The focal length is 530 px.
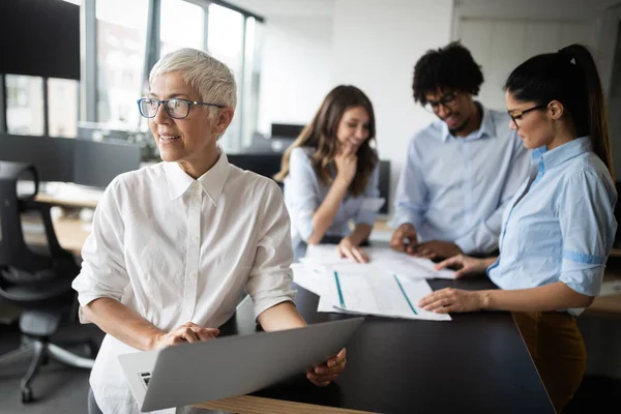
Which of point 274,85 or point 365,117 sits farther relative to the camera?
point 274,85

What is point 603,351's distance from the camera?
272 cm

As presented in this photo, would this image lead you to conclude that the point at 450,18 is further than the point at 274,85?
No

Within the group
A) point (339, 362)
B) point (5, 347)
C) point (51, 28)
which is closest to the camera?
point (339, 362)

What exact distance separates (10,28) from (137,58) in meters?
0.57

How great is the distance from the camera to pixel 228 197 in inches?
49.9

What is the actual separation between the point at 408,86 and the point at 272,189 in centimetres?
385

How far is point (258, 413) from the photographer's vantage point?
0.97 meters

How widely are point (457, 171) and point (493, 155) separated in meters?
0.15

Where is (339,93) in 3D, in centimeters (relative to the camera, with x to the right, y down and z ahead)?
(12, -47, 221)

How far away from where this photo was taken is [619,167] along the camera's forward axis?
2.20 metres

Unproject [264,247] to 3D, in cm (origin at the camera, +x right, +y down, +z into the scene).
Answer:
(-11, 10, 127)

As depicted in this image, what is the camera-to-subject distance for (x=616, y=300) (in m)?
2.33

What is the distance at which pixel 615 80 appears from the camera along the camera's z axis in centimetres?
296

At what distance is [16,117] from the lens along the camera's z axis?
217 centimetres

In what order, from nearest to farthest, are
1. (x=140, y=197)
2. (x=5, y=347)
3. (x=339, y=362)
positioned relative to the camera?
1. (x=339, y=362)
2. (x=140, y=197)
3. (x=5, y=347)

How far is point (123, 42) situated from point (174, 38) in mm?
308

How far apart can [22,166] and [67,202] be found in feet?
2.28

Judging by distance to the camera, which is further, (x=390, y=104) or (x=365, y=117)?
(x=390, y=104)

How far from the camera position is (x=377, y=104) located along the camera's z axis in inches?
196

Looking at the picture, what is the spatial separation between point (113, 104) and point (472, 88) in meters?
2.07

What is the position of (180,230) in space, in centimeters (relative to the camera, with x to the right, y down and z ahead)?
(-30, 5, 122)

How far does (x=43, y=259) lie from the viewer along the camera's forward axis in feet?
9.10
